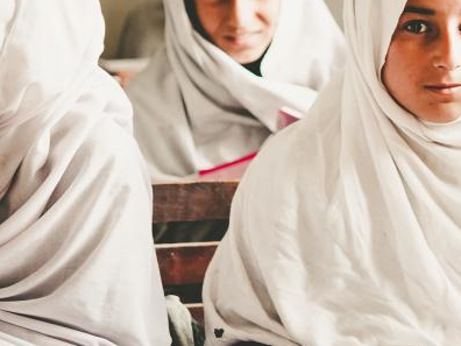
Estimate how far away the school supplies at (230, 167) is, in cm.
338.1
